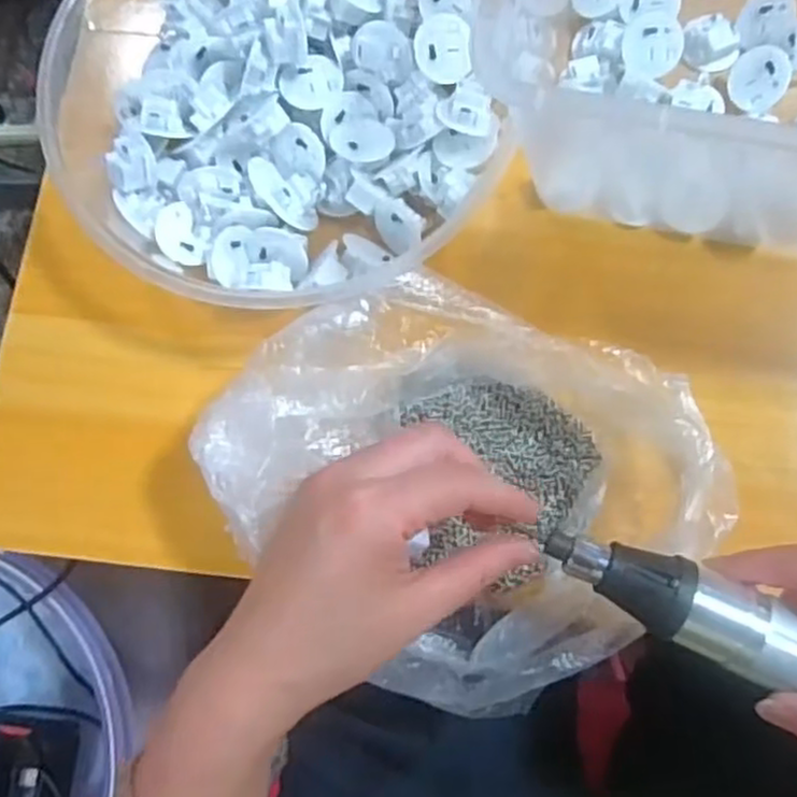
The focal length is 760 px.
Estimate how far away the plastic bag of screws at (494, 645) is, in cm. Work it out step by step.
Endpoints: (306, 313), (632, 643)
Real span ≈ 21.3 cm
Span in the image = √((632 − 306)² + (643 − 313)²) = 464 px
Distance from the camera = focal length × real span / span in the image = 760 × 21.3 / 464 = 34.9 cm
